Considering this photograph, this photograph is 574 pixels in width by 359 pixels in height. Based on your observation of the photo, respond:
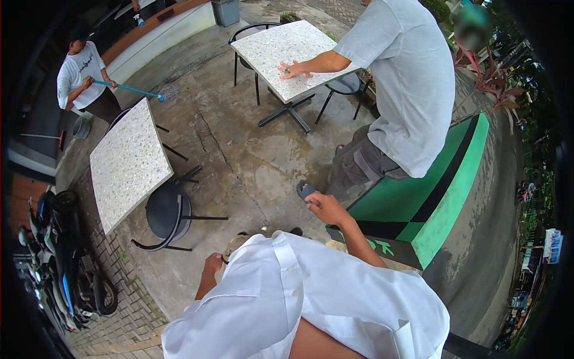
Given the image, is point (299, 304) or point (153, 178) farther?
point (153, 178)

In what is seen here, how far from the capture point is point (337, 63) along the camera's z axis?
0.490 meters

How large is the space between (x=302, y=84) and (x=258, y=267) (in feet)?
2.807

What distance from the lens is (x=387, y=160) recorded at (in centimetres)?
63.7

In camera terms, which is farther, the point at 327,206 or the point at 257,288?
the point at 327,206

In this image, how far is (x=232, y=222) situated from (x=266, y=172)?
51.5 centimetres

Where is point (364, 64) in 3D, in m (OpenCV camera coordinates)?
(0.230, -0.372, 0.424)

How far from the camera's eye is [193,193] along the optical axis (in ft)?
4.701

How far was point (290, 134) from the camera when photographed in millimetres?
1618

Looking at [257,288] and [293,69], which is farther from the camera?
[293,69]

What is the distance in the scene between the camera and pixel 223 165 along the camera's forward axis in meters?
1.535

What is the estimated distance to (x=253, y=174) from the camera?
1.532 meters

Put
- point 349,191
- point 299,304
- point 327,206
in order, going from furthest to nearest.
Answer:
point 349,191 > point 327,206 > point 299,304

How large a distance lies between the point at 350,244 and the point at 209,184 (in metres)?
1.327

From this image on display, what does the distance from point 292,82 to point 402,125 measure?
58.3 cm

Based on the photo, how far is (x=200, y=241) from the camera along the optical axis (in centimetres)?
142.1

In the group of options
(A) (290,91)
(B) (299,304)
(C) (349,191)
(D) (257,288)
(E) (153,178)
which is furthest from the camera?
(C) (349,191)

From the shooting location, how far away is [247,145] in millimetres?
1562

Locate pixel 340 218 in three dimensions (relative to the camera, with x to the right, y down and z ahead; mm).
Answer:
(146, 82, 494)

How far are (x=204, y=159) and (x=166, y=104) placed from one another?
83.7cm

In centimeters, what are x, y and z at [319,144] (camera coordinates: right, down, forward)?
(28.8, -40.3, 162.9)

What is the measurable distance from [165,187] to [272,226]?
2.874 feet

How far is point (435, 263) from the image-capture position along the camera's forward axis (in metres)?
2.052
